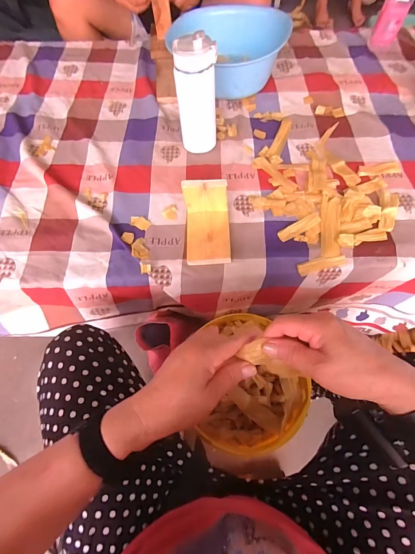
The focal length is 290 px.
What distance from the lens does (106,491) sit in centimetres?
36.5

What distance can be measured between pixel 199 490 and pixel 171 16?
3.321 ft

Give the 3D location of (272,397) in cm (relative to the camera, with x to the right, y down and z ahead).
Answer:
(12.6, 23.1, 56.1)

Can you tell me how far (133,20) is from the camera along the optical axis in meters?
0.973

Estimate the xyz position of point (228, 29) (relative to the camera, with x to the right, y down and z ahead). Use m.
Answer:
(0.051, -0.597, 0.703)

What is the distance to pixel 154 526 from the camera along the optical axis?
34.1 centimetres

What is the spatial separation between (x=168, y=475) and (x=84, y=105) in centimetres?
79.5

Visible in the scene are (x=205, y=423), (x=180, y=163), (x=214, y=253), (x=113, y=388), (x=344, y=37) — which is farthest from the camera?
(x=344, y=37)

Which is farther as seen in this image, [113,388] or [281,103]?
[281,103]

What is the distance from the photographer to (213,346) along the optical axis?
279 millimetres

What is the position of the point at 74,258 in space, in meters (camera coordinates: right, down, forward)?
(-0.239, -0.032, 0.522)

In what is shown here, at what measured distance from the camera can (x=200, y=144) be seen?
616 mm

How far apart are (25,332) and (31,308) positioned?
0.070 metres

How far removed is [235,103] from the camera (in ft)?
2.283

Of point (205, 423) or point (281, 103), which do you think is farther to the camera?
point (281, 103)

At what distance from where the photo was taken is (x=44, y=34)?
1228 millimetres

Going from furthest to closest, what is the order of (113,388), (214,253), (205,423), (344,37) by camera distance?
(344,37)
(205,423)
(214,253)
(113,388)

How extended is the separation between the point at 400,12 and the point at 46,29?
136.2cm

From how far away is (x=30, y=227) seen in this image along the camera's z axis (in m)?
0.552

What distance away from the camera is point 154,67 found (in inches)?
29.82

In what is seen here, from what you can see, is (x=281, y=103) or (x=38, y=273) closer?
(x=38, y=273)

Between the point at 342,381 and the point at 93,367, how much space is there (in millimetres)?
327

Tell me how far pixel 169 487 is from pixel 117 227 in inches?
16.67
